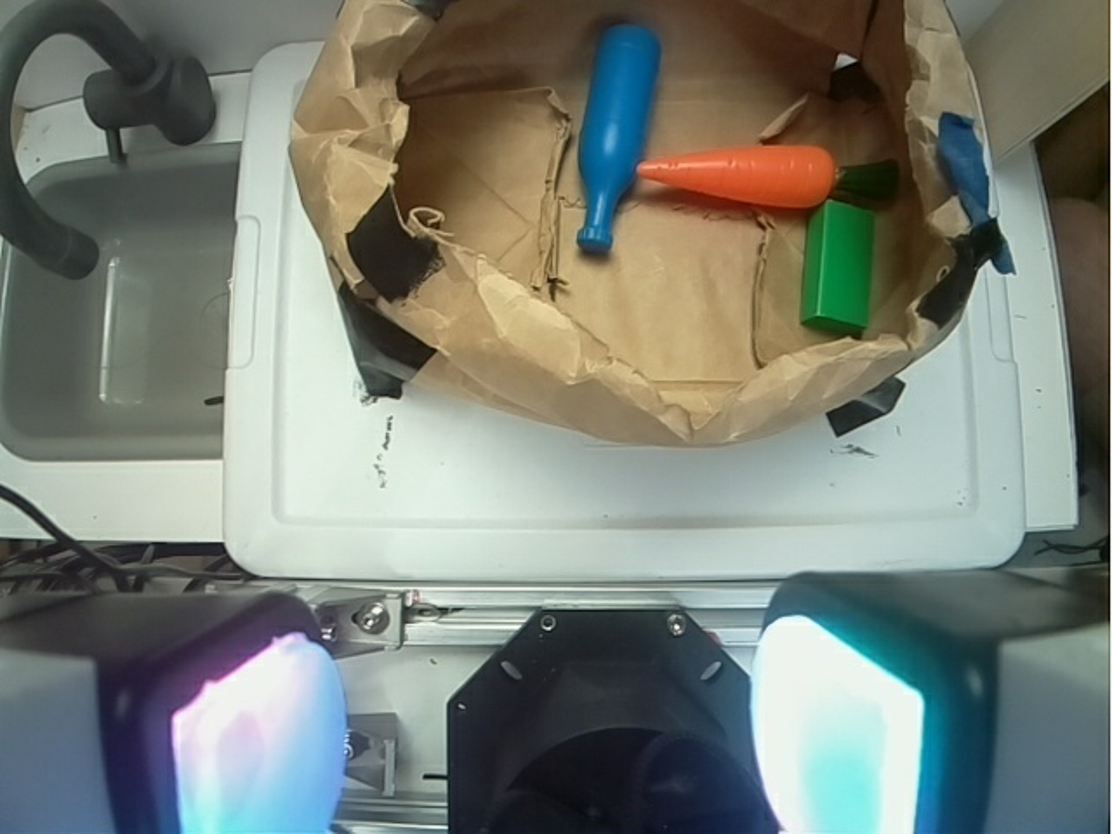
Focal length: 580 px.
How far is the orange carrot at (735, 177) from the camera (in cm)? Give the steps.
Actual size ≈ 9.3 cm
Edges: (643, 177), (836, 177)
Apparent size = 836 - 643 = 193 px
Distance = focal length * actual size / apparent size = 580 * 9.3 / 193 = 27.9 cm
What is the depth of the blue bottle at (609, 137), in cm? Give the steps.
Actual size ≈ 2.9 cm
Edges: (583, 133), (643, 144)
Apparent size = sqrt((643 - 583)^2 + (144 - 133)^2) = 61 px
Distance = focal length * actual size / apparent size = 580 * 2.9 / 61 = 27.6 cm
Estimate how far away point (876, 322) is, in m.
0.27
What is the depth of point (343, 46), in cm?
19.3
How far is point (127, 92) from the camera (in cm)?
28.5
